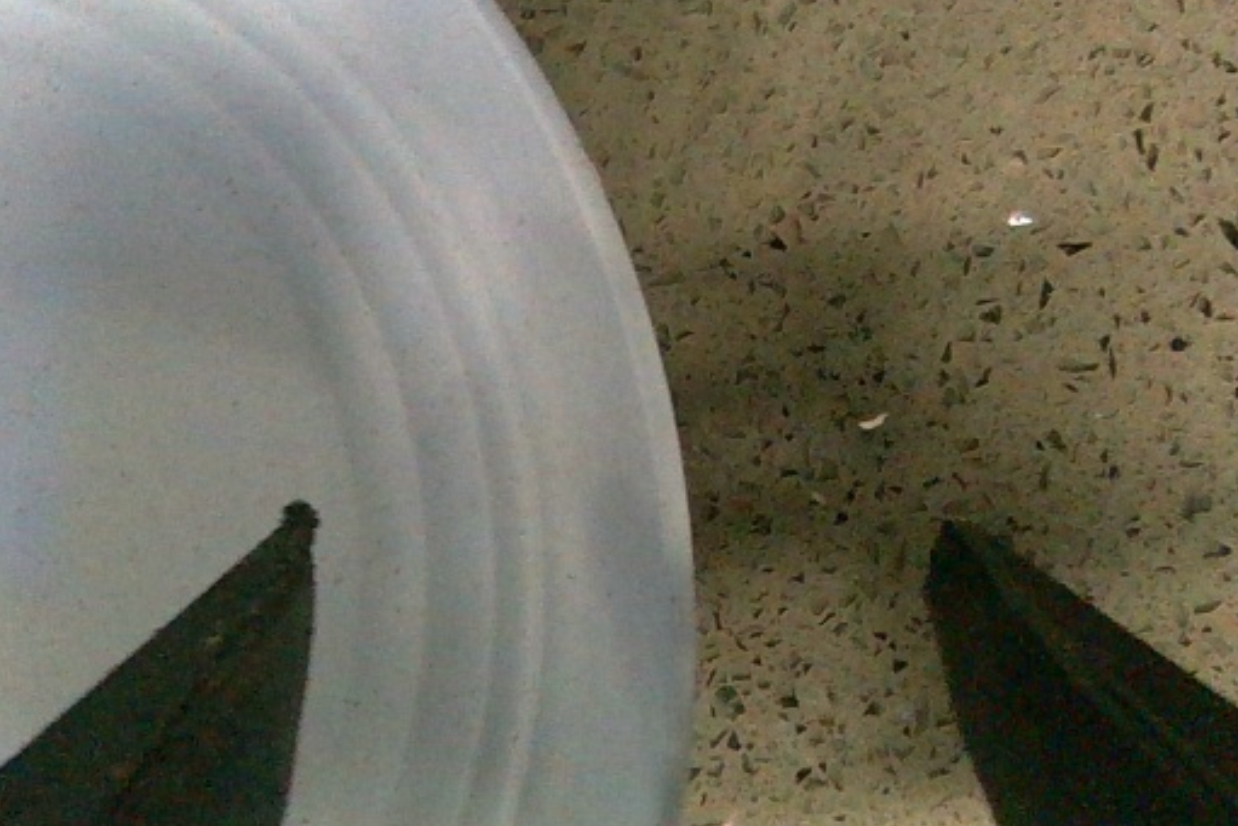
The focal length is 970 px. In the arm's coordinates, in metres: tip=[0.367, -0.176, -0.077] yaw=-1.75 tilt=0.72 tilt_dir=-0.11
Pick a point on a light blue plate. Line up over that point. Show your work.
Light blue plate: at (124, 226)
Where the gripper would land: (612, 550)
Offset right in the image ≈ -0.060 m
Offset up in the image ≈ 0.038 m
Image right, in the arm's axes = (cos(yaw), sin(yaw)) = (cos(-1.75), sin(-1.75)) = (-0.178, -0.984)
Image up, in the arm's axes = (-sin(yaw), cos(yaw)) = (0.984, -0.178)
Move = offset right * image right + offset up * image up = -0.060 * (-0.178, -0.984) + 0.038 * (0.984, -0.178) = (0.048, 0.052) m
Goal = tip + move = (0.367, -0.176) + (0.048, 0.052) = (0.415, -0.124) m
Length of the move = sqrt(0.048^2 + 0.052^2) = 0.071 m
Lined up before moving (within 0.02 m)? 0.071 >= 0.02, so no
